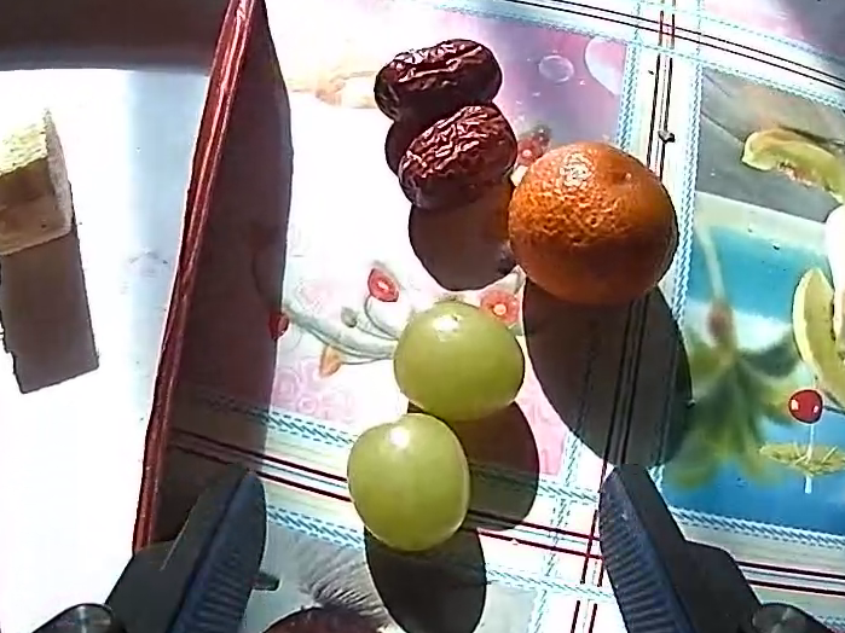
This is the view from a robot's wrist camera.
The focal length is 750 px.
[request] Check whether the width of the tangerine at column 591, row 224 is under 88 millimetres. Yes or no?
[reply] yes
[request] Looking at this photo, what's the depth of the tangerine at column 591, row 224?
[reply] 14.7 centimetres
